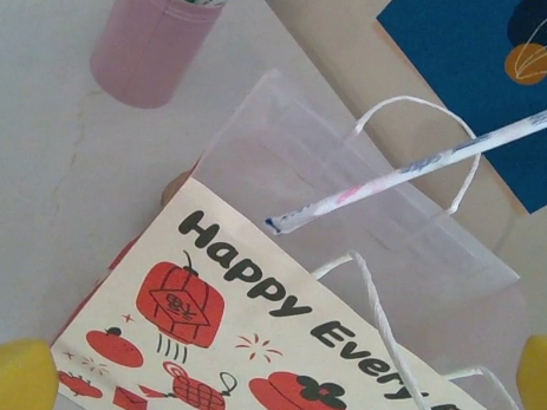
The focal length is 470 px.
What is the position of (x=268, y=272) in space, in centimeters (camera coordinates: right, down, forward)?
(-0.2, 2.8, 19.4)

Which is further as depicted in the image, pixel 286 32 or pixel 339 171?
pixel 286 32

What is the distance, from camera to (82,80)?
0.53 metres

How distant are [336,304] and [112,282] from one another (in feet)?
0.38

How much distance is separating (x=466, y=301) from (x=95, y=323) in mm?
236

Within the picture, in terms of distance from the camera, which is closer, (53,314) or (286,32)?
(53,314)

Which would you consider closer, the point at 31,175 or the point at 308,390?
the point at 308,390

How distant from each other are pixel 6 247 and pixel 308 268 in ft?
0.83

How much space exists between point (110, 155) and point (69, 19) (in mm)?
205

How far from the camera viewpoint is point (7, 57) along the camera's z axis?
487 mm

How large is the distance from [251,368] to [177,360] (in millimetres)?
47

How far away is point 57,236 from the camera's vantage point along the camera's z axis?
0.42 metres

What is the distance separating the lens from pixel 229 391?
26.6 centimetres

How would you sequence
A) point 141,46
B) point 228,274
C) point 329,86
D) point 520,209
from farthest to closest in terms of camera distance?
point 329,86 > point 520,209 > point 141,46 > point 228,274

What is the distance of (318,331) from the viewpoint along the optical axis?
0.21 meters

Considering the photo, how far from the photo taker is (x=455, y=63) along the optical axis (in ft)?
2.42

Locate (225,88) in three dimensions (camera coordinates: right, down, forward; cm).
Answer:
(-7.0, -16.9, 66.6)

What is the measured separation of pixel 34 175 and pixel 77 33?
0.22 metres

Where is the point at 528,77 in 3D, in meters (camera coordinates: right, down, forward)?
(0.380, -0.190, 0.675)

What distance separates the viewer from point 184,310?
0.23 m

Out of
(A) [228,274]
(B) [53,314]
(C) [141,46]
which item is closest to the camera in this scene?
(A) [228,274]

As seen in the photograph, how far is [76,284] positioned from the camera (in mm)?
406

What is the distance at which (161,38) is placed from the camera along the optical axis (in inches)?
18.72
